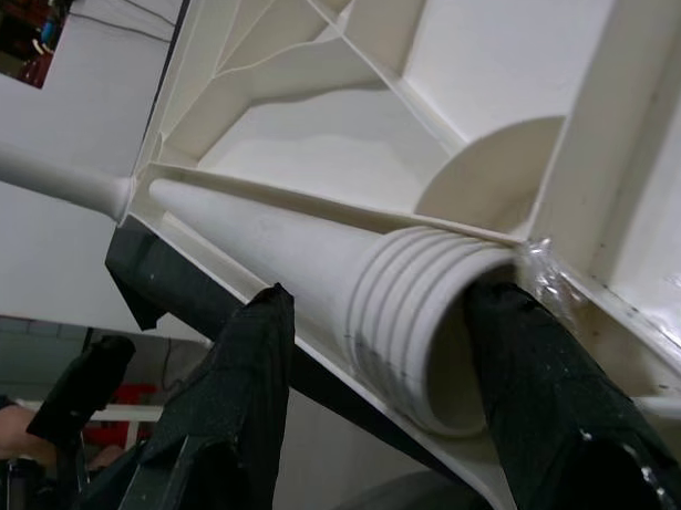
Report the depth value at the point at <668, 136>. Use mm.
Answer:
About 100 mm from the camera.
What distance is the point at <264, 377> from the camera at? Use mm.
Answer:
72 mm or so.
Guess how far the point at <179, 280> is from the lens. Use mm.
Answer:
The depth is 321 mm.
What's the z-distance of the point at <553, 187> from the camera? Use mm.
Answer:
Depth: 92 mm.
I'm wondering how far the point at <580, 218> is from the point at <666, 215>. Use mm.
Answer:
They're about 18 mm apart.
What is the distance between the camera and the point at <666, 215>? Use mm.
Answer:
96 mm, roughly.
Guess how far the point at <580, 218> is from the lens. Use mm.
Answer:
I'd estimate 97 mm.
